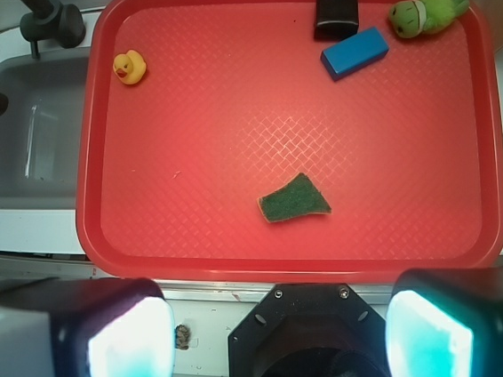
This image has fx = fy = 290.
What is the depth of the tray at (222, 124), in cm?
30.0
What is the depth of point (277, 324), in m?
0.268
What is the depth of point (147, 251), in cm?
29.7
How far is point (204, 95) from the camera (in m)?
0.310
